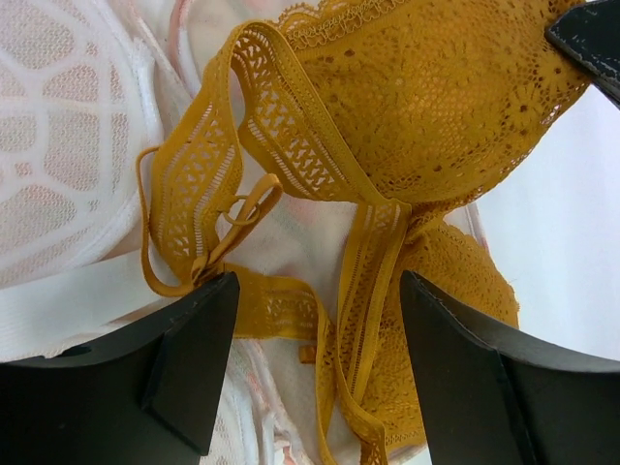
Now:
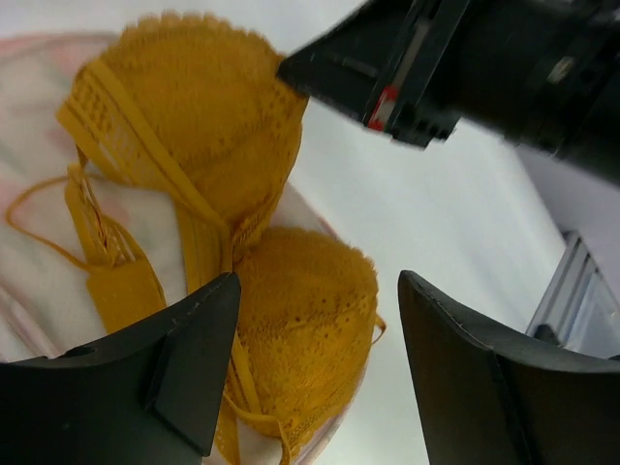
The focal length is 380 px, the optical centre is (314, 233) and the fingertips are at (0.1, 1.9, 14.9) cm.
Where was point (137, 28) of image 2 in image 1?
out of view
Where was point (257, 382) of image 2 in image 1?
[373, 378]
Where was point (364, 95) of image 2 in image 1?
out of view
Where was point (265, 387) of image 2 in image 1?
[379, 388]
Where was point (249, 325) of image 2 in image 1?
[396, 319]
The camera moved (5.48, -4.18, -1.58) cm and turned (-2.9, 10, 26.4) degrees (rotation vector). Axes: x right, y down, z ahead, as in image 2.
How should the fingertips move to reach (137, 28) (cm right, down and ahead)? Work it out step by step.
Match in image 1: out of view, so can't triangulate
Estimated depth ≈ 18.6 cm
Right of the camera ≈ -8.8 cm
Down from the camera ≈ -10.2 cm
From the fingertips = (right, down, depth) − fingertips = (-8.8, -10.2, 18.6) − (0.1, 1.9, 14.9) = (-8.9, -12.1, 3.7) cm
If I closed now, would that point be between the fingertips? no
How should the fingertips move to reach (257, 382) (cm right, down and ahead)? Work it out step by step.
Match in image 1: (373, 378)
Lens distortion: small
Corrected for the turn = (373, 378) rotated by (2.9, -10, -26.4) degrees = (360, 329)
Shift in x = 360 − 257 = 103 px
Pixels from centre = 360 − 314 = 46 px
Depth = (focal length × move right − pixels from centre × move ahead) ÷ shift = (380 × 5.48 − 46 × (-1.58)) ÷ 103 = (2082.4 − (-72.68)) ÷ 103 = 2155.08 ÷ 103 = 20.9 cm
Right of the camera = (x − centre x) × depth ÷ focal length = (257 − 314) × 20.9 ÷ 380 = -3.1 cm
Down from the camera = (y − centre y) × depth ÷ focal length = (382 − 233) × 20.9 ÷ 380 = 8.2 cm
From the fingertips = (right, down, depth) − fingertips = (-3.1, 8.2, 20.9) − (0.1, 1.9, 14.9) = (-3.2, 6.3, 6.0) cm
If I closed now, would that point be between the fingertips? no
